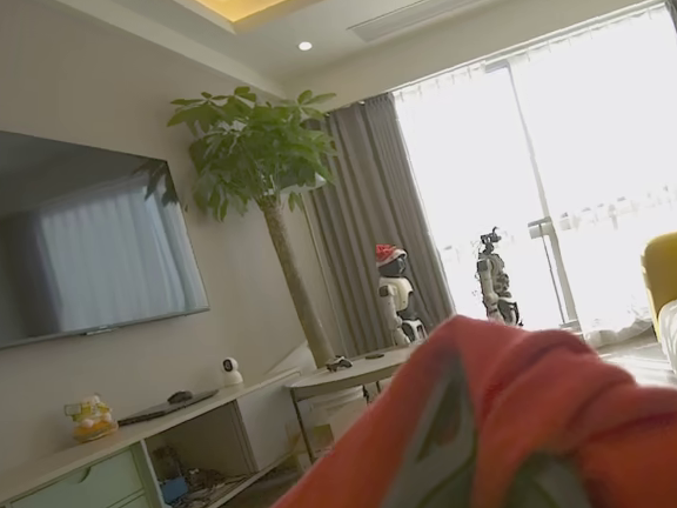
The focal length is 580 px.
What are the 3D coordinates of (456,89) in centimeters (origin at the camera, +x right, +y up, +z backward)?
(81.8, 113.8, -405.0)

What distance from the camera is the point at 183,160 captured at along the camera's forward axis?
3223 mm

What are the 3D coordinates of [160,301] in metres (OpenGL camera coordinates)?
(-0.703, -0.203, -2.646)

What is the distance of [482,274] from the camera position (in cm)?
338.5

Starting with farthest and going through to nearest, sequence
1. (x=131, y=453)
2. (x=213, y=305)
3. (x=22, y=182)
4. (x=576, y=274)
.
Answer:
1. (x=576, y=274)
2. (x=213, y=305)
3. (x=22, y=182)
4. (x=131, y=453)

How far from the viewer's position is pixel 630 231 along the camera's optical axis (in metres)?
3.424

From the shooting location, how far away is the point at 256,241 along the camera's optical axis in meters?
3.466

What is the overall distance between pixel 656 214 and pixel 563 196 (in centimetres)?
60.2

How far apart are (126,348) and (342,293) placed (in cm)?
180.0

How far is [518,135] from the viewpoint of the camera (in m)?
3.809

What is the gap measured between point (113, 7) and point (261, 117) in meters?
0.816

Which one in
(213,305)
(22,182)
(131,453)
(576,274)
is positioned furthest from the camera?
(576,274)

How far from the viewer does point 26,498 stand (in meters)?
1.637

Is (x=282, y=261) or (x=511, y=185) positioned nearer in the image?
(x=282, y=261)

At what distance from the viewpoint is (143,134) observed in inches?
120.38

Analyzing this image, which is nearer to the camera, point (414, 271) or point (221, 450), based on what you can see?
point (221, 450)

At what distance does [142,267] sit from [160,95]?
105.4cm

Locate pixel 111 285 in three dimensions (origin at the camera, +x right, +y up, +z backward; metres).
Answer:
(-0.827, -0.124, -2.469)

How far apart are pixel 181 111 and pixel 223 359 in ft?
4.180

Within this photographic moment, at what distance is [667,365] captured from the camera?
8.486 ft

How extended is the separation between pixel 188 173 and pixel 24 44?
0.857m

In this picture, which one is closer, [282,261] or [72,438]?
[72,438]

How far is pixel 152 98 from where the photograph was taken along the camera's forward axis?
3204 millimetres
